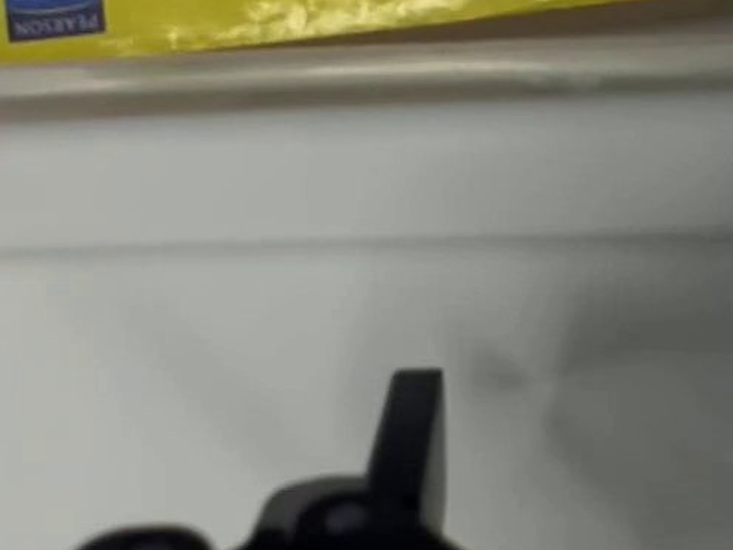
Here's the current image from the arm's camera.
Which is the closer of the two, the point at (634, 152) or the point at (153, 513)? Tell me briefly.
Closer: the point at (634, 152)
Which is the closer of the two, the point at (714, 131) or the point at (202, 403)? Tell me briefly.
Closer: the point at (714, 131)
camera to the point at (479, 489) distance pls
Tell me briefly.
Close to 172 mm.
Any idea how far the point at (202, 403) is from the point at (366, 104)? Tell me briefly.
56 mm
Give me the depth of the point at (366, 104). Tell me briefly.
It's 173 mm away.
